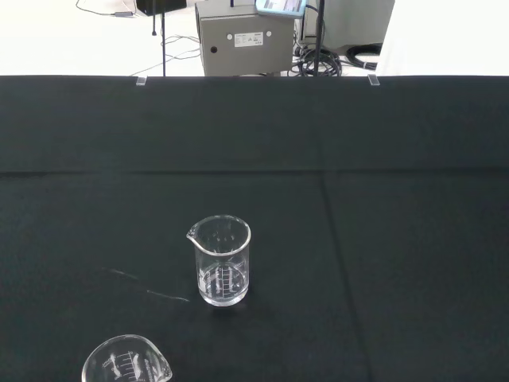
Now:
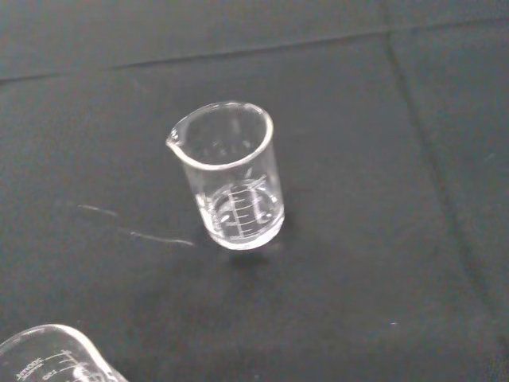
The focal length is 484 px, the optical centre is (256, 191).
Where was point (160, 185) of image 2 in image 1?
[166, 260]
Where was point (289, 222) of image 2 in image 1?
[251, 291]
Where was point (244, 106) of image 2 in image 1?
[236, 219]
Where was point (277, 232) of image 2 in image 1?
[243, 297]
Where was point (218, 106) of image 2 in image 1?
[219, 216]
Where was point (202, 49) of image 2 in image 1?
[196, 166]
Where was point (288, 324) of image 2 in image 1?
[248, 353]
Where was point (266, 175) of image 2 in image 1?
[242, 261]
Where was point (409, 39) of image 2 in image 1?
[334, 177]
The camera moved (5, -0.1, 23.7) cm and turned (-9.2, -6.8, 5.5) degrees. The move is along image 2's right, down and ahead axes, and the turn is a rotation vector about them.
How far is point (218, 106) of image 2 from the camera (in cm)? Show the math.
Same point in image 1: (219, 216)
Lens distortion: small
Corrected for the turn = (219, 216) rotated by (9.2, 6.8, -5.5) degrees = (275, 139)
Disparity in x = 275 − 218 = 57 px
Pixels from centre = 275 − 256 = 19 px
Depth = (focal length × move right − pixels from centre × move ahead) ÷ disparity = (484 × 5 − 19 × 23.7) ÷ 57 = (2420 − 450.3) ÷ 57 = 1969.7 ÷ 57 = 34.6 cm
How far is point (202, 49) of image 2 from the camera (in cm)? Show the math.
Same point in image 1: (196, 166)
Lens distortion: small
Corrected for the turn = (196, 166) rotated by (9.2, 6.8, -5.5) degrees = (247, 91)
Disparity in x = 247 − 202 = 45 px
Pixels from centre = 247 − 256 = -9 px
Depth = (focal length × move right − pixels from centre × move ahead) ÷ disparity = (484 × 5 − (-9) × 23.7) ÷ 45 = (2420 − (-213.3)) ÷ 45 = 2633.3 ÷ 45 = 58.5 cm
